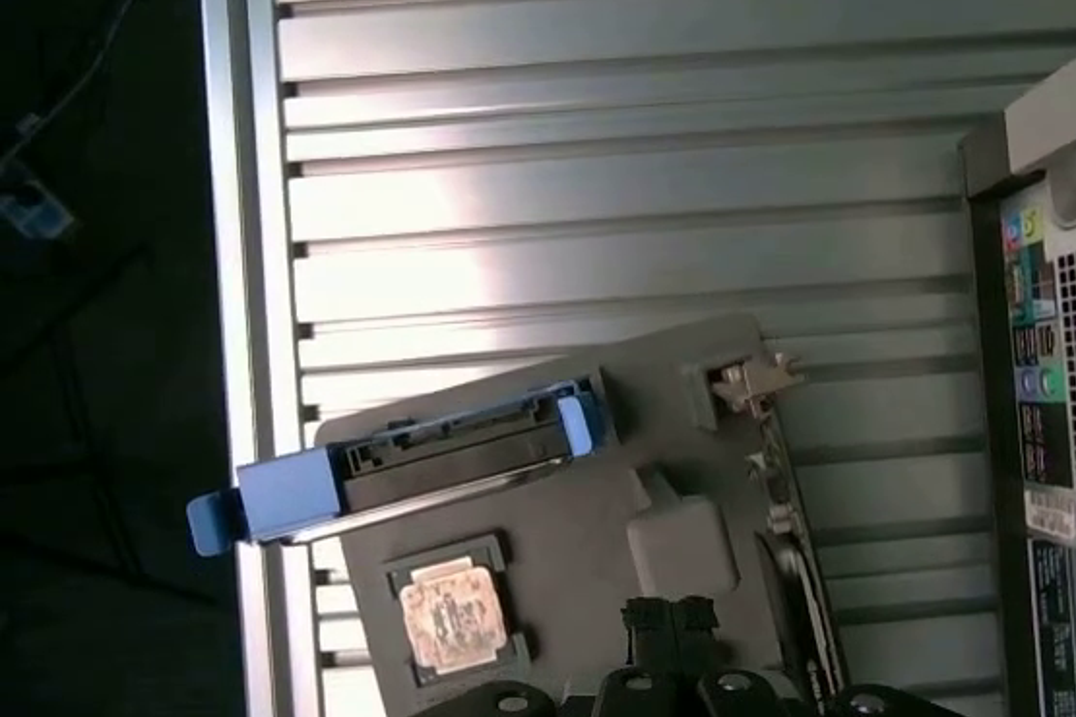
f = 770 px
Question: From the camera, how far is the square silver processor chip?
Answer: Approx. 35 cm.

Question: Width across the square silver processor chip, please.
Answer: Approx. 4 cm.

